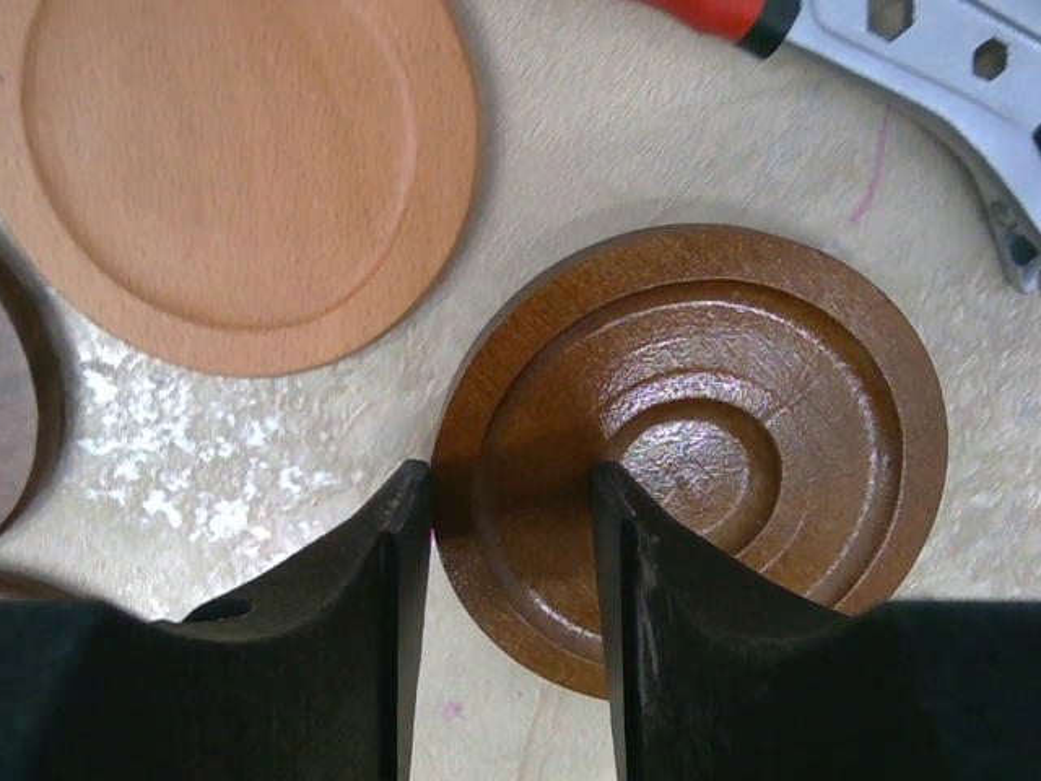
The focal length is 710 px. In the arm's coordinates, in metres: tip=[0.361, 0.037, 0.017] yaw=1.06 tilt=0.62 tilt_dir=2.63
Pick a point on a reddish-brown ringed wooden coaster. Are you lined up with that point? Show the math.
Reddish-brown ringed wooden coaster: at (745, 407)
Going straight down, the gripper lands at: (513, 474)
Offset right in the image ≈ 0.048 m
Offset up in the image ≈ 0.014 m
Image right, in the arm's axes = (cos(yaw), sin(yaw)) = (cos(1.06), sin(1.06)) = (0.489, 0.872)
Image up, in the arm's axes = (-sin(yaw), cos(yaw)) = (-0.872, 0.489)
Move = offset right · image right + offset up · image up = 0.048 · (0.489, 0.872) + 0.014 · (-0.872, 0.489) = (0.011, 0.049) m
Goal = tip + move = (0.361, 0.037) + (0.011, 0.049) = (0.372, 0.086) m
Distance to move = √(0.011² + 0.049²) = 0.050 m
Lined up (within 0.02 m)? 0.050 ≥ 0.02, so no
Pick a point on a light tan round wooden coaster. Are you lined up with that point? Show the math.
Light tan round wooden coaster: at (225, 163)
Going straight down, the gripper lands at: (513, 474)
Offset right in the image ≈ -0.052 m
Offset up in the image ≈ 0.062 m
Image right, in the arm's axes = (cos(yaw), sin(yaw)) = (cos(1.06), sin(1.06)) = (0.489, 0.872)
Image up, in the arm's axes = (-sin(yaw), cos(yaw)) = (-0.872, 0.489)
Move = offset right · image right + offset up · image up = -0.052 · (0.489, 0.872) + 0.062 · (-0.872, 0.489) = (-0.079, -0.015) m
Goal = tip + move = (0.361, 0.037) + (-0.079, -0.015) = (0.282, 0.022) m
Distance to move = √((-0.079)² + (-0.015)²) = 0.080 m
Lined up (within 0.02 m)? 0.080 ≥ 0.02, so no
